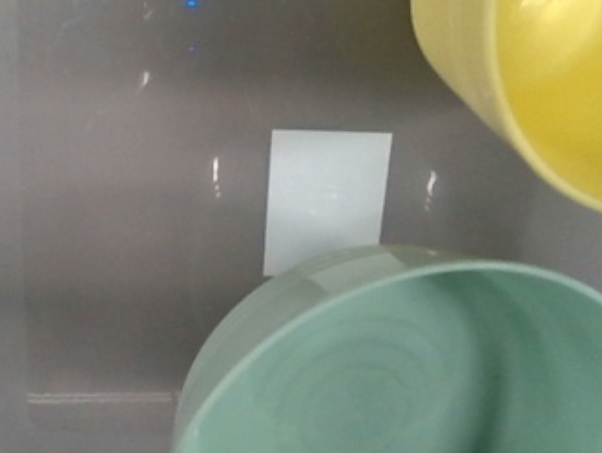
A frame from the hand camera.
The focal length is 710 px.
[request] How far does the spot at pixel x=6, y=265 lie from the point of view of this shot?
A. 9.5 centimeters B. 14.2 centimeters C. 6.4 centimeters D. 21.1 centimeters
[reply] D
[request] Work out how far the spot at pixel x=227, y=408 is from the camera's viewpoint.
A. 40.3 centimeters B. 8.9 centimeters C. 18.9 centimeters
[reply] C
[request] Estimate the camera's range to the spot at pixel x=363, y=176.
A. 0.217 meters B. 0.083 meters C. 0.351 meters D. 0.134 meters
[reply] A
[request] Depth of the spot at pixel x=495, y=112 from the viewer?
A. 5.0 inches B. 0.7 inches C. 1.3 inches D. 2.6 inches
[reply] A
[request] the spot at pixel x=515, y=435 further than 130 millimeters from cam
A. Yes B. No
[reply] A
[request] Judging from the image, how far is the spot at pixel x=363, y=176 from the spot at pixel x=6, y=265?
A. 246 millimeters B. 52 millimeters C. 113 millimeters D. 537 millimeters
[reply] C
